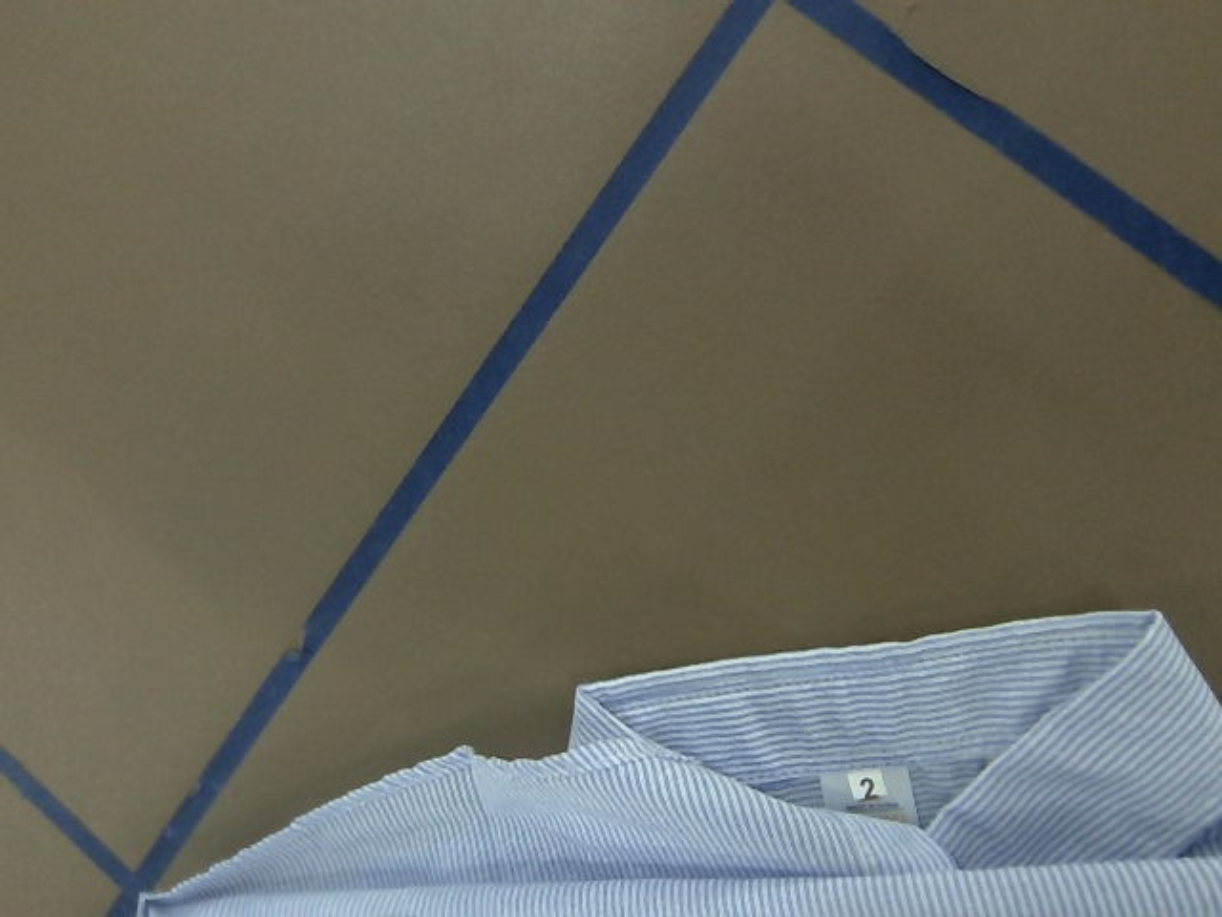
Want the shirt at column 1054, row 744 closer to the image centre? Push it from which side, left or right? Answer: right
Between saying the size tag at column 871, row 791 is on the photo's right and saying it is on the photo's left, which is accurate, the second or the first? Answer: the first
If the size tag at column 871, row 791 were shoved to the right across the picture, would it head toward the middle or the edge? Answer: the edge
